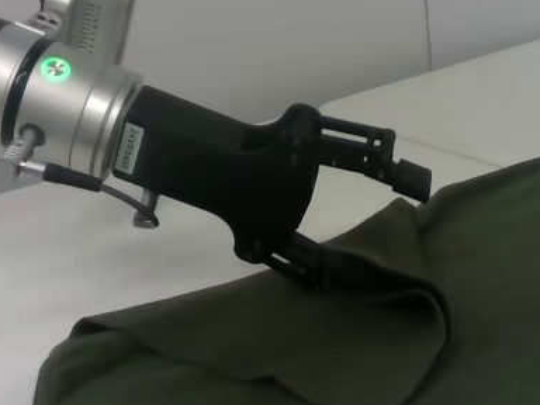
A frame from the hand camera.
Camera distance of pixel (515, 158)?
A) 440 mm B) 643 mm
B
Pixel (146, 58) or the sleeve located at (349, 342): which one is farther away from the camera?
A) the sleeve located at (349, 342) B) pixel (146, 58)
B
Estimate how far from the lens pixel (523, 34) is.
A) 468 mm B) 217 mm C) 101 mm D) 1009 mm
D
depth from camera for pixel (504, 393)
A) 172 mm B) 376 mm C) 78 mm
B
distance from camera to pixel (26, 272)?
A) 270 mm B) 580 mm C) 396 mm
B
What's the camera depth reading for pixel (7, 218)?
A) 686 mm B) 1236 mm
A
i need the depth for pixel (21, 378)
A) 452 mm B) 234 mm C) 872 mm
A
